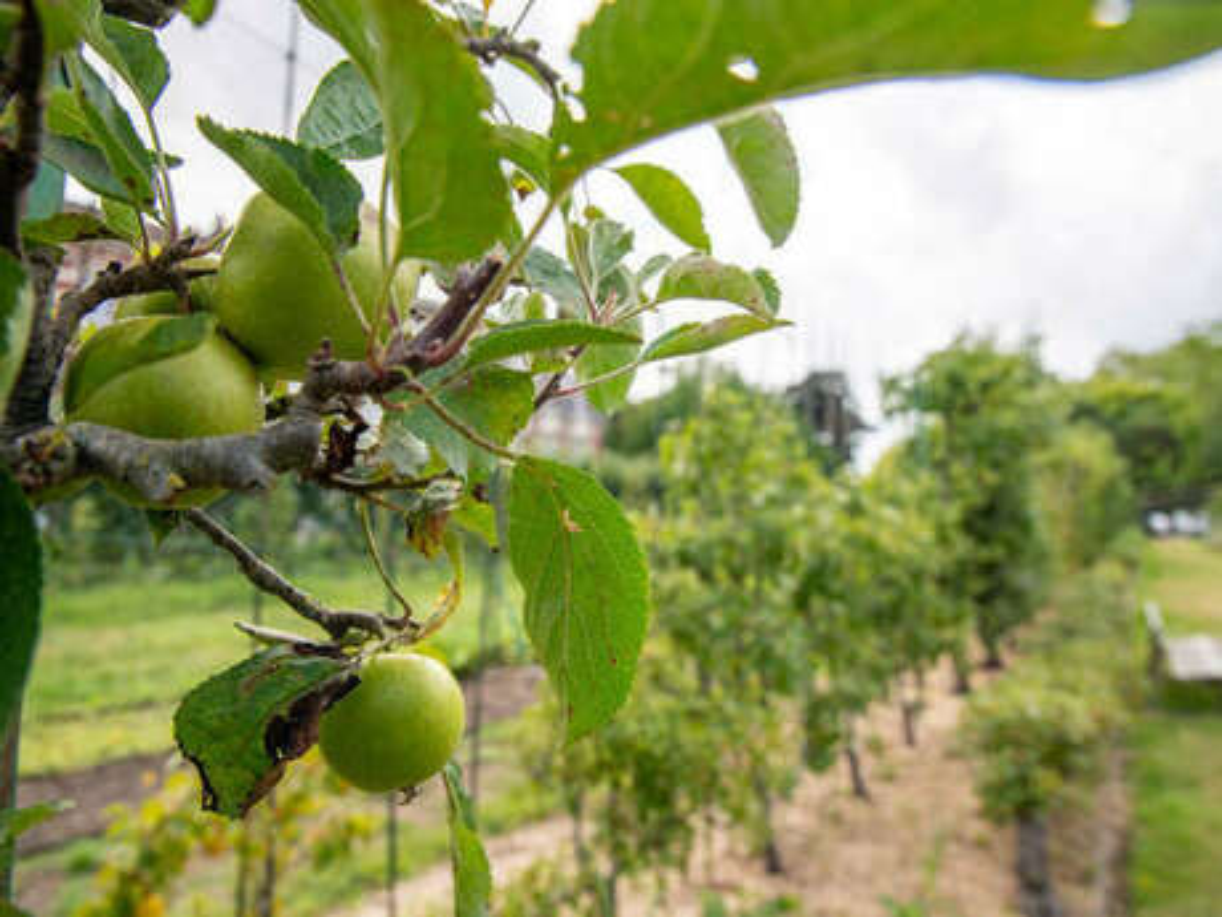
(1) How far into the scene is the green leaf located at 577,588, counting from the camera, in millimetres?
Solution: ~382 mm
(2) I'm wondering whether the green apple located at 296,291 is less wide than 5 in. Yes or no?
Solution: yes
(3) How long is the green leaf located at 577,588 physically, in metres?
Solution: ~0.092 m
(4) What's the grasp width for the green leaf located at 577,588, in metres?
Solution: ~0.043 m
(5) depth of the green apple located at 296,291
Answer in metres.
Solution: ~0.357 m
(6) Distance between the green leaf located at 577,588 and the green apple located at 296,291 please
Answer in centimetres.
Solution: ~13.8 cm
